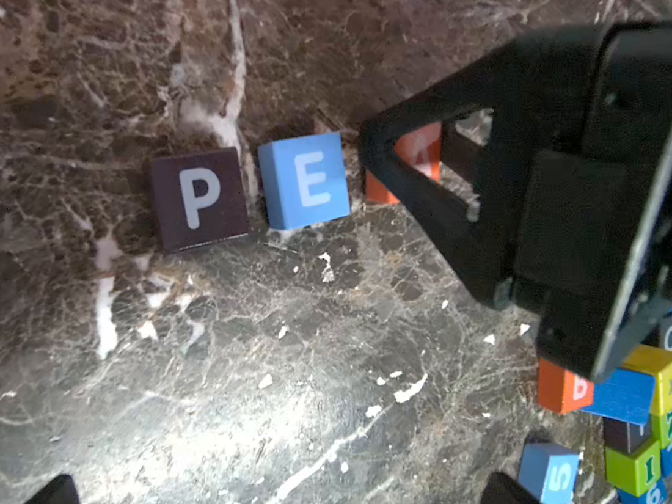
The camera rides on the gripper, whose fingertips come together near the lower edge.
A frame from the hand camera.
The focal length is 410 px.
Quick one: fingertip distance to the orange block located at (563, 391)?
Approx. 0.215 m
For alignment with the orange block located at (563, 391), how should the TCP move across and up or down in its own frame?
0.163 m to the right, 0.079 m down
